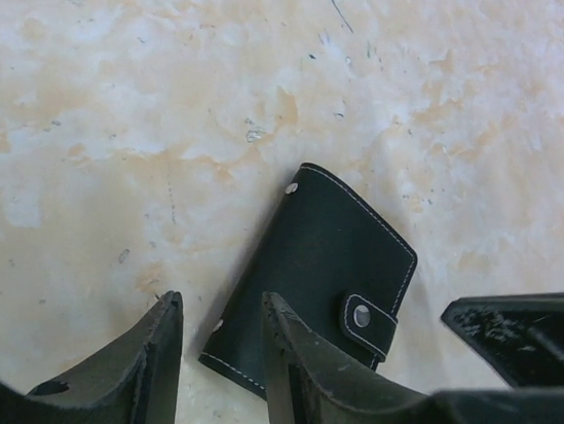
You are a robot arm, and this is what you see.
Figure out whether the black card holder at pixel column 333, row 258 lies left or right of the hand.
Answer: right
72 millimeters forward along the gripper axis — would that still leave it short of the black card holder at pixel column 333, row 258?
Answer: No.
